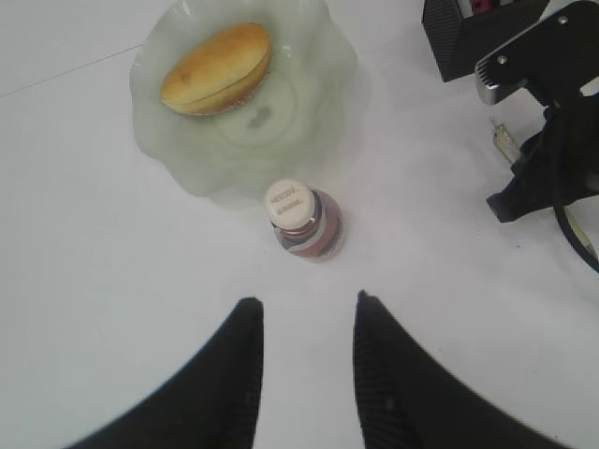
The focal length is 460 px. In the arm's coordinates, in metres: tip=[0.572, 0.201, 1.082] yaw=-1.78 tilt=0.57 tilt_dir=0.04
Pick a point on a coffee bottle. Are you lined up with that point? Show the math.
Coffee bottle: at (304, 220)
Where the gripper would land: (356, 303)
Error right in the image ≈ -0.026 m
Error up in the image ≈ 0.055 m
Image right, in the arm's axes = (cos(yaw), sin(yaw)) = (cos(-1.78), sin(-1.78)) = (-0.208, -0.978)
Image up, in the arm's axes = (-sin(yaw), cos(yaw)) = (0.978, -0.208)
Move = error right × image right + error up × image up = -0.026 × (-0.208, -0.978) + 0.055 × (0.978, -0.208) = (0.059, 0.014) m
New position = tip + move = (0.572, 0.201) + (0.059, 0.014) = (0.631, 0.215) m
Length of the move = √(0.059² + 0.014²) = 0.061 m
Lined up (within 0.02 m)? 0.061 ≥ 0.02, so no
